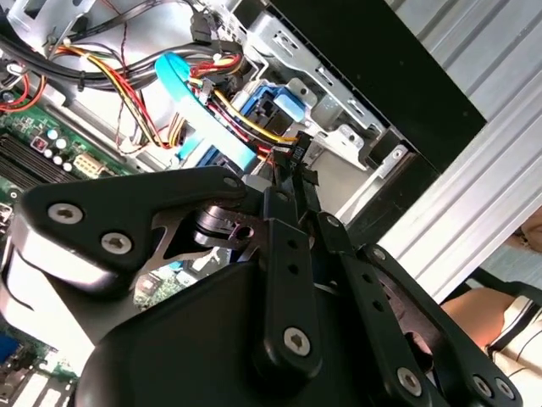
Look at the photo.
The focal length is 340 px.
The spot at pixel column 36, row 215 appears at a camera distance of 67 mm.
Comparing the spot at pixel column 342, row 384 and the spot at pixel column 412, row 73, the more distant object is the spot at pixel column 412, row 73.
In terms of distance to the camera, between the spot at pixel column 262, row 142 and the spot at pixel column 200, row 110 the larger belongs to the spot at pixel column 262, row 142.
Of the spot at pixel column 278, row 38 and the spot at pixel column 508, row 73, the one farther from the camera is the spot at pixel column 508, row 73.
